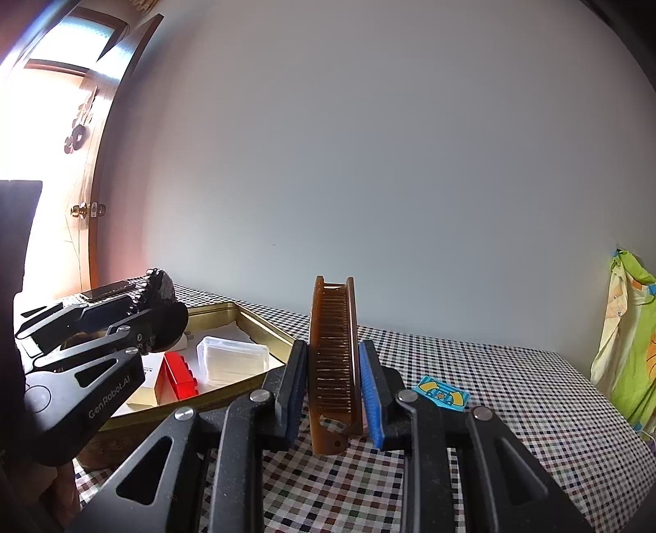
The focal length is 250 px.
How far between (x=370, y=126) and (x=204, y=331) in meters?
0.503

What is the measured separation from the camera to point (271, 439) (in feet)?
0.214

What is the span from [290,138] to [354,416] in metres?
0.527

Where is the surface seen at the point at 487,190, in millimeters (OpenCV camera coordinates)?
(342, -201, 449)

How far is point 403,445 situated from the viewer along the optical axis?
0.213ft

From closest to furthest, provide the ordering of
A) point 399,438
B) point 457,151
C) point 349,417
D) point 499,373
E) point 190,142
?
1. point 399,438
2. point 349,417
3. point 499,373
4. point 457,151
5. point 190,142

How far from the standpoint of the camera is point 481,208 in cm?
46.0

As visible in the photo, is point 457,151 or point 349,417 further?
point 457,151

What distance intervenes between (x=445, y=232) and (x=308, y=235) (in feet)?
0.935

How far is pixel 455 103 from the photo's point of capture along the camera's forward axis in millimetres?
404

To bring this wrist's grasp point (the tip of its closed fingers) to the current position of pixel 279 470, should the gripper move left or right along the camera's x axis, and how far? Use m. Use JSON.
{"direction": "left", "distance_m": 0.044}

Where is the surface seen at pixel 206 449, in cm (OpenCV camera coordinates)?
(-4.0, 5.4, 6.2)

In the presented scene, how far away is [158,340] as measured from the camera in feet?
0.514

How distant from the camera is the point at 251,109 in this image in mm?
463

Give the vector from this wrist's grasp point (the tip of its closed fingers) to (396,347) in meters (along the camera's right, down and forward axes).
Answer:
(0.120, 0.082, 0.313)

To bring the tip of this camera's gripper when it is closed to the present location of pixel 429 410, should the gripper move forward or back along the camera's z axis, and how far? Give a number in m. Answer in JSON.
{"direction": "back", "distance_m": 0.061}

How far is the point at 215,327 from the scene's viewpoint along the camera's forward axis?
0.391 metres

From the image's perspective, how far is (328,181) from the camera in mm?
484

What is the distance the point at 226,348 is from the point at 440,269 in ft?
1.421

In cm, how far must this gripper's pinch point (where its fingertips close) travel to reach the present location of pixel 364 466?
13.9

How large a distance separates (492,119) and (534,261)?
1.153 ft

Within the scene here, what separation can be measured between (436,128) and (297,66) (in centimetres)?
34.9

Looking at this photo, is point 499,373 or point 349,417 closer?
point 349,417

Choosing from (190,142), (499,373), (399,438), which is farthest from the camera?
(190,142)

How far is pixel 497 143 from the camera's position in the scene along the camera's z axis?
414mm

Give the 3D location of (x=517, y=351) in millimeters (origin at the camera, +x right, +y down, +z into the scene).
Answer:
(422, 156, 441)
